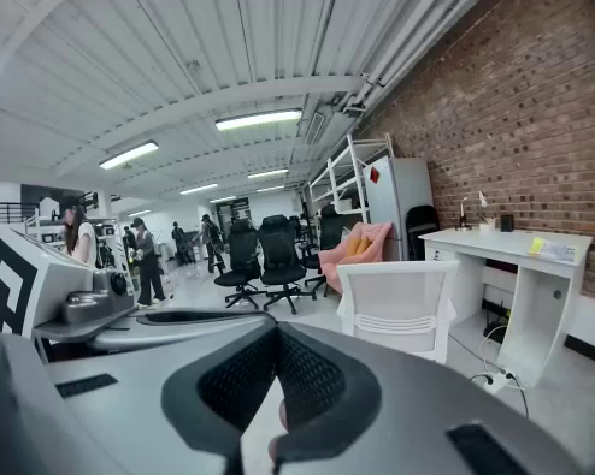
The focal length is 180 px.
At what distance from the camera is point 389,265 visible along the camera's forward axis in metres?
0.628

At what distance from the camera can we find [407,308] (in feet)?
2.271

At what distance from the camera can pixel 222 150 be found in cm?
370.3

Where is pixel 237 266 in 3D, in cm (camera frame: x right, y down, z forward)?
(-83.0, 40.9, 244.6)

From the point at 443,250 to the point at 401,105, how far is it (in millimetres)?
1880

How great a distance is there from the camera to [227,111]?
7.794 ft

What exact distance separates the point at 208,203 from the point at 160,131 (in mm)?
2563

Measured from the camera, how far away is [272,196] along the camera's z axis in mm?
4968

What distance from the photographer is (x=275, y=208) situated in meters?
4.997

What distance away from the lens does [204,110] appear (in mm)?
1939

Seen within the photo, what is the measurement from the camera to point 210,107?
192.4cm

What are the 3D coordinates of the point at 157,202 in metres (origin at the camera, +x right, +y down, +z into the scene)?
(-4.013, -1.000, 4.308)

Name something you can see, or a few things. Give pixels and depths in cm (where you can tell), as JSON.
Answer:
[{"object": "desk", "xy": [519, 259]}, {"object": "chair", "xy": [398, 308], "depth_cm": 71.0}]

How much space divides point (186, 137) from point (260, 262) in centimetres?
272.2

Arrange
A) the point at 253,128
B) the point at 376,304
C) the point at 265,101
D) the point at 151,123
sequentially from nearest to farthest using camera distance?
the point at 376,304 → the point at 151,123 → the point at 265,101 → the point at 253,128

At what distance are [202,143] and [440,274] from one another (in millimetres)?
4131

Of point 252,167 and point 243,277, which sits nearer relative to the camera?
point 243,277

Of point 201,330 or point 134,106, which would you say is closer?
point 201,330
